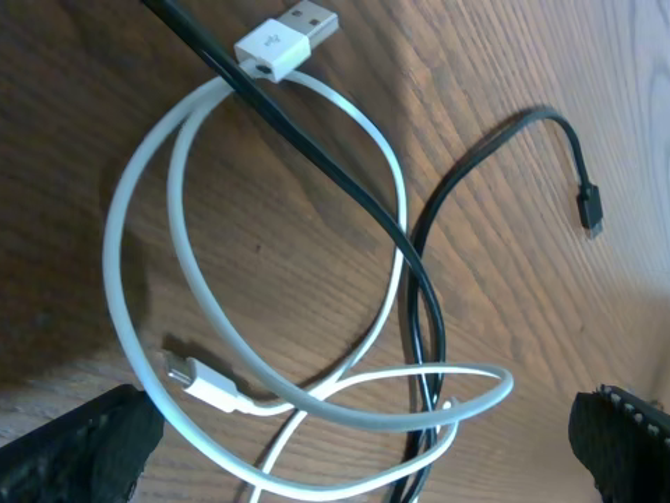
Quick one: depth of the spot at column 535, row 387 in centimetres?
29.4
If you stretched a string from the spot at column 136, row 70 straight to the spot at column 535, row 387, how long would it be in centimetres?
29.3
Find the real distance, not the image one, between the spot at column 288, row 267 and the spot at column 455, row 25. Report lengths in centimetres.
11.2
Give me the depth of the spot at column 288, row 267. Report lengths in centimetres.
14.2
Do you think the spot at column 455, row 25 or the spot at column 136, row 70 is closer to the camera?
spot at column 136, row 70
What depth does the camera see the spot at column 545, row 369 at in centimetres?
29.9
